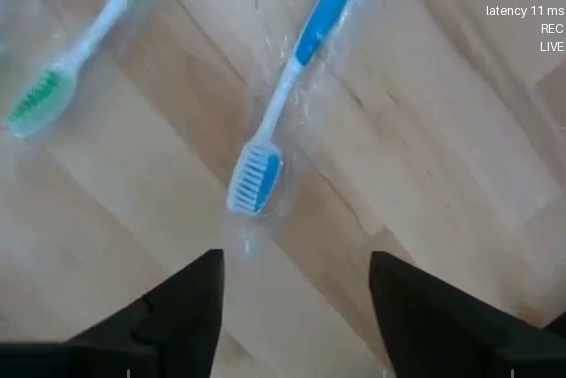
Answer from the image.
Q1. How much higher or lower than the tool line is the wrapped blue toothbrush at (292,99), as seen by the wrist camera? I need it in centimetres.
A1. Up by 3.9 centimetres

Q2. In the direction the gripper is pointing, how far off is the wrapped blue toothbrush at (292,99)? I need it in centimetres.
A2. About 6.7 centimetres

